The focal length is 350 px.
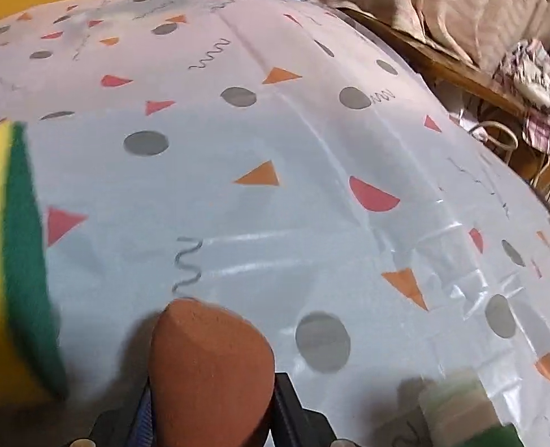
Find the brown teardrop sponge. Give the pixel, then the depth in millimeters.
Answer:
[208, 398], 91 millimeters

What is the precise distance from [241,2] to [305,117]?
22.8 cm

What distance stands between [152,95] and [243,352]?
236 millimetres

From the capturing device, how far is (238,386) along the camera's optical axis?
0.098 m

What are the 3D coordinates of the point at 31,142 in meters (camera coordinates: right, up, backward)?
(-0.163, 0.065, -0.194)

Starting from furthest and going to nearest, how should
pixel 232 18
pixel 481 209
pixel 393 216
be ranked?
1. pixel 232 18
2. pixel 481 209
3. pixel 393 216

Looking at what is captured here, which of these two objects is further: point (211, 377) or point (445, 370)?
point (445, 370)

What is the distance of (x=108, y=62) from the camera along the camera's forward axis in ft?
1.032

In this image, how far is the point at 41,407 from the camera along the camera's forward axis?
9.8 centimetres

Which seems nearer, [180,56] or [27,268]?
[27,268]

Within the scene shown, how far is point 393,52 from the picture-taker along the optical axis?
0.599 m

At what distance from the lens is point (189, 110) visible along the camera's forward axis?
0.840 feet

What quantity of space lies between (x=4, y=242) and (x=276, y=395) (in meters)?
0.096

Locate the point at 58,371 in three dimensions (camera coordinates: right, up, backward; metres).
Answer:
(-0.080, -0.053, -0.102)

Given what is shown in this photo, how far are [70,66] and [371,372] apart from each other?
0.404 m

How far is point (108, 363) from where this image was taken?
12.0 cm

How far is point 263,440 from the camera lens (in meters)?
0.097

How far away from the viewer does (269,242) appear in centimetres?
18.7
